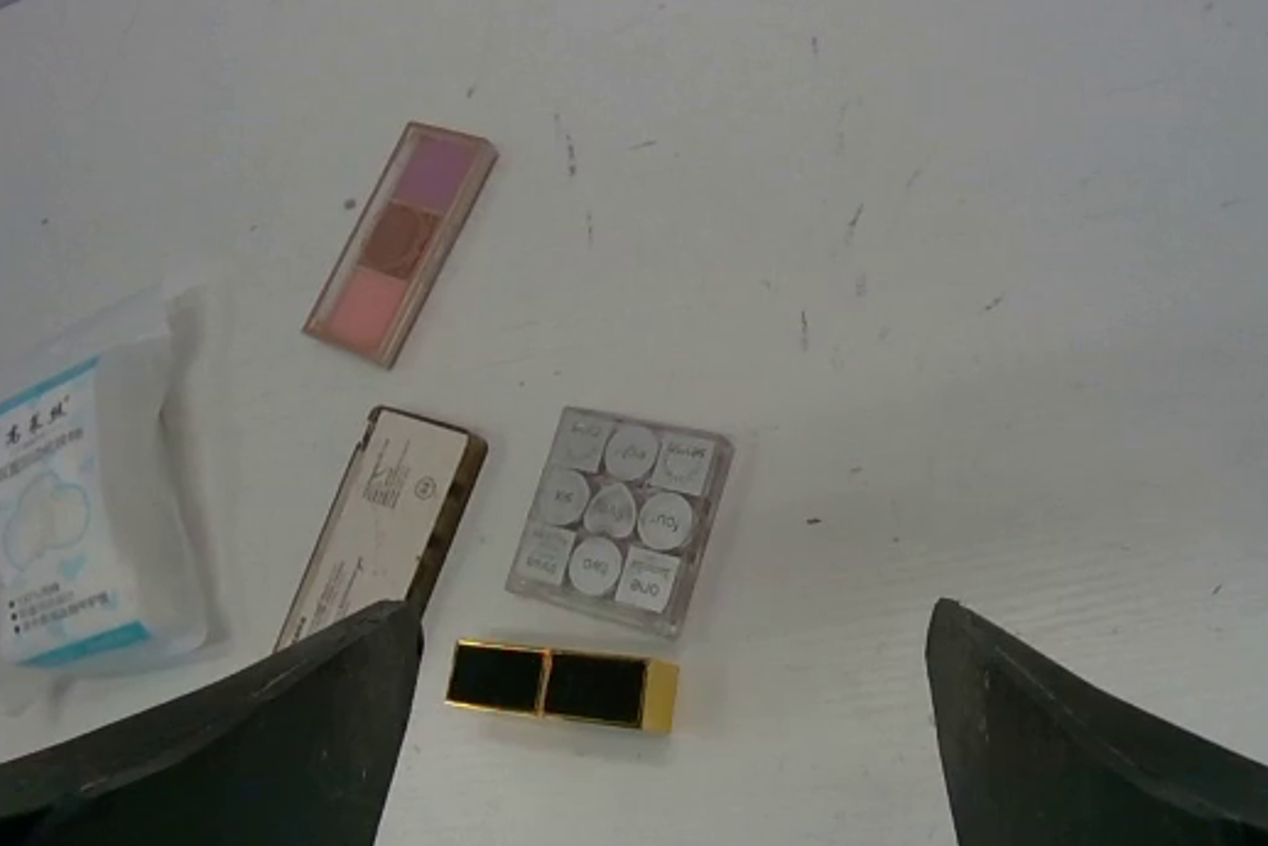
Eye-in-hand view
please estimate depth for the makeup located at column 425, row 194 40.4 centimeters
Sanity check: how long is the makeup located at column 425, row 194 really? 10.4 centimeters
